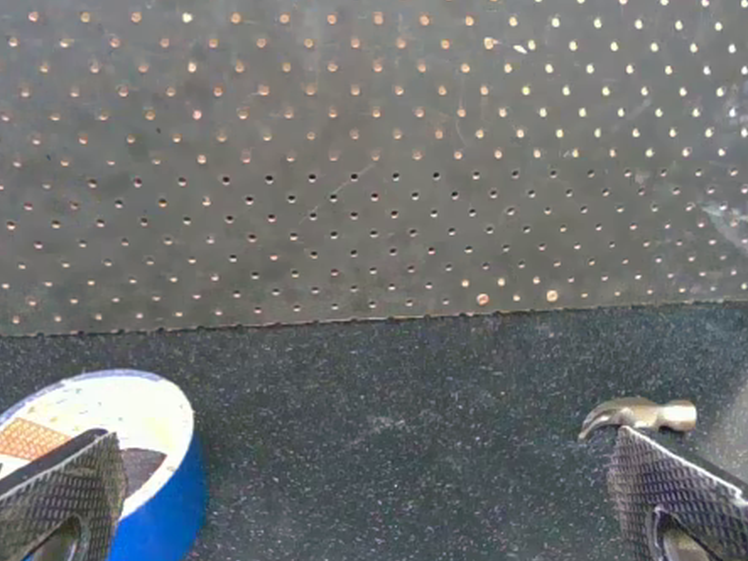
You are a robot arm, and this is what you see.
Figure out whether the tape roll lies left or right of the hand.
left
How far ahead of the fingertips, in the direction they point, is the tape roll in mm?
approximately 130 mm
